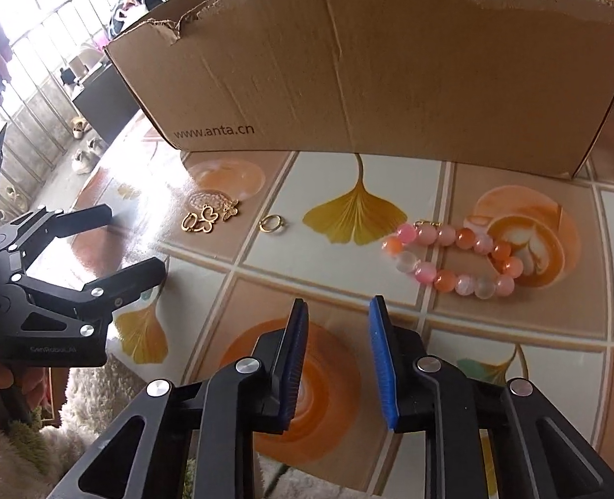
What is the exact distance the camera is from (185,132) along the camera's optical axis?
196 millimetres

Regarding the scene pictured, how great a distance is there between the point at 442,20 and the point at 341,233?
0.353 ft

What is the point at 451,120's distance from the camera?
0.123 meters

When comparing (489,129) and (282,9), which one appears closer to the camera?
(282,9)

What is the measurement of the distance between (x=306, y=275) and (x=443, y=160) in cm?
9.7

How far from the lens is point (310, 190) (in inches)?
6.53

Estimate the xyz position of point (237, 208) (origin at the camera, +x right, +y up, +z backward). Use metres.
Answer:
(-0.042, 0.024, -0.175)

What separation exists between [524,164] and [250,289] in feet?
0.523

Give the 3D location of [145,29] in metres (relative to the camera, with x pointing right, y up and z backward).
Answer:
(-0.094, 0.116, -0.114)

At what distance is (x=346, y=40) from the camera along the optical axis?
0.103 metres

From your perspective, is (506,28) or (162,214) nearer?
(506,28)

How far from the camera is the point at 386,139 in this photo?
0.495 feet

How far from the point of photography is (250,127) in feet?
0.568

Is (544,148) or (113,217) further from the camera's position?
(113,217)

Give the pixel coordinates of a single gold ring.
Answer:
(271, 224)

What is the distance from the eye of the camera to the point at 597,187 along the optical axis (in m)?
0.112

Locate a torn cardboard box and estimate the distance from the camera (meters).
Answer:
[383, 74], 0.114 meters

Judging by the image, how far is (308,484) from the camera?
9.7 cm

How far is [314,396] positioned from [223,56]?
0.164m
